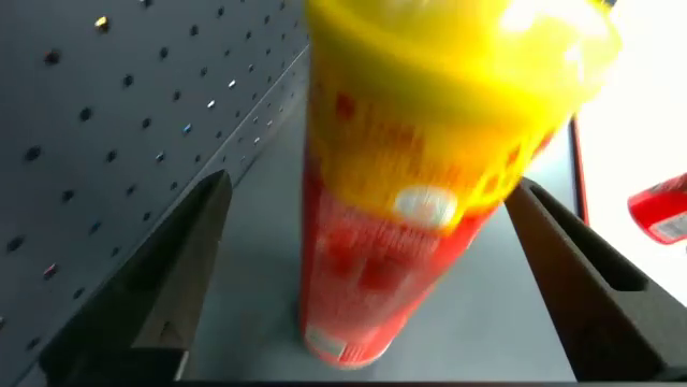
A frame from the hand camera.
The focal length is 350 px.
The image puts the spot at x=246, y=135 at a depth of 12 inches.
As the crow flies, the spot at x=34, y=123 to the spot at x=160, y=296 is 4 inches.
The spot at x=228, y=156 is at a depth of 11 inches.
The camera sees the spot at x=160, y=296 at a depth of 3 inches.
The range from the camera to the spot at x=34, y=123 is 5 inches.
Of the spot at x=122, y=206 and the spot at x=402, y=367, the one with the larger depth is the spot at x=402, y=367.
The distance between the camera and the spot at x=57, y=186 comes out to 6 inches.
